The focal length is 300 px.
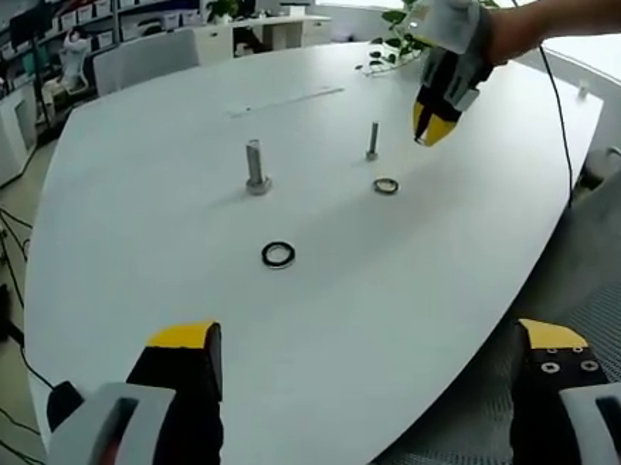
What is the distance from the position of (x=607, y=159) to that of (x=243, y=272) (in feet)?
5.390

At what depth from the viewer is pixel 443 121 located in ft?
0.974

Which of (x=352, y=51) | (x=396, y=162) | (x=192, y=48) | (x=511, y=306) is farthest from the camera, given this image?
(x=352, y=51)

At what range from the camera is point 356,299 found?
0.262 meters

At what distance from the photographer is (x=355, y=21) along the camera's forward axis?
119.38 inches

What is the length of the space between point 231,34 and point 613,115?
3380 millimetres

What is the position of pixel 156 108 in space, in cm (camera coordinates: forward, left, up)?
(65.1, 40.6, 29.7)

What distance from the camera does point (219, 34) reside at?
7.239ft

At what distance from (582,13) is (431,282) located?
330mm

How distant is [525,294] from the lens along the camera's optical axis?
0.866 ft

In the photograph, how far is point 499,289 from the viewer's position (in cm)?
25.4

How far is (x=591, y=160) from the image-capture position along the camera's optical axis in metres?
0.922

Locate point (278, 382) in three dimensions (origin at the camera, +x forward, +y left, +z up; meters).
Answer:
(0.210, 0.028, -0.114)

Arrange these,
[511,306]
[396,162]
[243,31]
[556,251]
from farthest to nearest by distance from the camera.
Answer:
[243,31]
[396,162]
[556,251]
[511,306]

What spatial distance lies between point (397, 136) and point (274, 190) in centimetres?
25.5

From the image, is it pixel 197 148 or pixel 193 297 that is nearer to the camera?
pixel 193 297

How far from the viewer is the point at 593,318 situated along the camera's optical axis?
17.0 cm

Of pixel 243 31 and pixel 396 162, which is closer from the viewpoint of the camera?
pixel 396 162

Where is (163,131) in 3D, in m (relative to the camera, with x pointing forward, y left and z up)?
(0.541, 0.309, 0.194)

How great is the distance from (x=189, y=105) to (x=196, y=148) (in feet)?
0.811

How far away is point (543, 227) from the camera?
0.310 m

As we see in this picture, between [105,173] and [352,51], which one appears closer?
[105,173]

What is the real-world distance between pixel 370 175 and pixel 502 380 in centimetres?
30.6
